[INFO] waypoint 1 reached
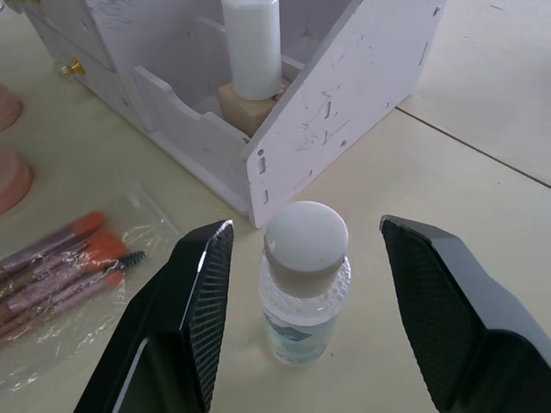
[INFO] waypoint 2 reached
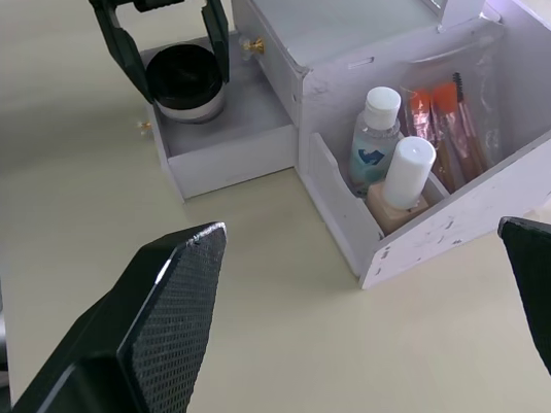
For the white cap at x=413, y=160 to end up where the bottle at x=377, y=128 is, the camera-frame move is 18 mm left, 27 mm up and 39 mm forward.
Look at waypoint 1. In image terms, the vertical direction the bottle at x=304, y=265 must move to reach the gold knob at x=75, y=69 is up.
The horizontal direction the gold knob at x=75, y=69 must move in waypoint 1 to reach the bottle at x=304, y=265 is right.
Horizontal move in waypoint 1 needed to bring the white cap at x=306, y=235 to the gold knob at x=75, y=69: left.
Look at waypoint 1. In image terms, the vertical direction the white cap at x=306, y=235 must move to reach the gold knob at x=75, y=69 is up.
